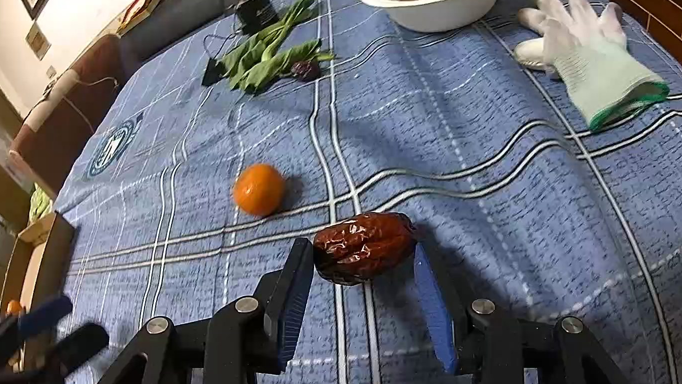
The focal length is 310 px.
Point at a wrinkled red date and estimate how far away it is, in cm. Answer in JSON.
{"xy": [367, 244], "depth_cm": 11.7}
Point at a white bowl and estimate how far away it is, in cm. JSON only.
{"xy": [456, 9], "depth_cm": 21.4}
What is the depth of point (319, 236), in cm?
12.3
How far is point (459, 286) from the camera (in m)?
0.086
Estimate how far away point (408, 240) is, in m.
0.119
